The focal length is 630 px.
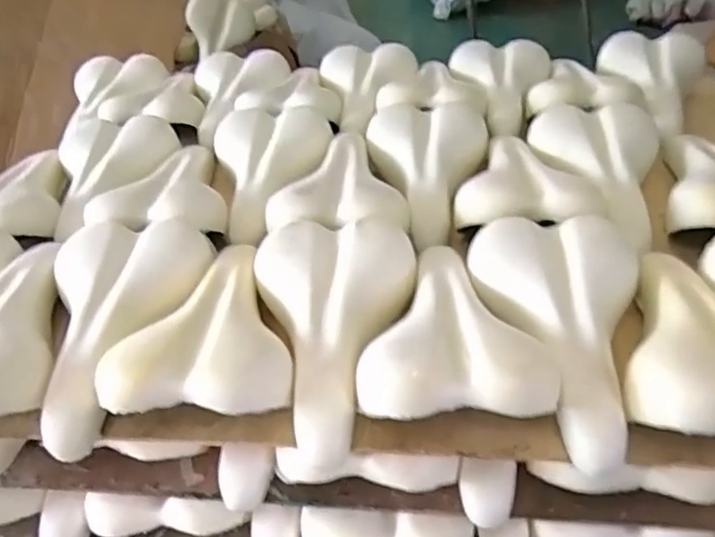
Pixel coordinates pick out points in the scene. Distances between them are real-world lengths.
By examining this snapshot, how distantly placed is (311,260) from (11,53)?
4.926 ft

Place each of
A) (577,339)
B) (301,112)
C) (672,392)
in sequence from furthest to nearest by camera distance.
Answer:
1. (301,112)
2. (577,339)
3. (672,392)

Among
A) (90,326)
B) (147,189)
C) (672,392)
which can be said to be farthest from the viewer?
(147,189)

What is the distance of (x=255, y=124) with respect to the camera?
874 millimetres

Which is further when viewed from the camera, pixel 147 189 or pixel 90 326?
pixel 147 189

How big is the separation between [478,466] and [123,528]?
0.340 m

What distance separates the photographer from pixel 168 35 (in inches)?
68.97

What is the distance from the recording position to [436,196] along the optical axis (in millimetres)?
740

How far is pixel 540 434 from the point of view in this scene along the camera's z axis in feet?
1.713

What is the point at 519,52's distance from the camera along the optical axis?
1.007 metres

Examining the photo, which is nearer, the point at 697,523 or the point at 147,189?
the point at 697,523

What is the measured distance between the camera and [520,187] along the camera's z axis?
681mm

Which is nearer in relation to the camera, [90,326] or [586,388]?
[586,388]

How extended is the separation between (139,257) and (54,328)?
120 millimetres

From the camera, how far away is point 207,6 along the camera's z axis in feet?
5.472

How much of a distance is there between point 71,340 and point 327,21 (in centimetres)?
224.6

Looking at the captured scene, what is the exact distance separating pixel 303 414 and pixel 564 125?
1.702 feet

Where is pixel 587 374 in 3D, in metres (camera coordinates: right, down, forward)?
(0.185, 0.085, 0.505)

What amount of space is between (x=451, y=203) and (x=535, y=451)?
1.037 feet

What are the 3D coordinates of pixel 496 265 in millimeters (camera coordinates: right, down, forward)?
(135, -3, 612)

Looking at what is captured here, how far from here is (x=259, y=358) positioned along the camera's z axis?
51.7 centimetres

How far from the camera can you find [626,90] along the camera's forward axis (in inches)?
33.87

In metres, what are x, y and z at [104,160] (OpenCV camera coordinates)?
(-0.342, -0.145, 0.852)
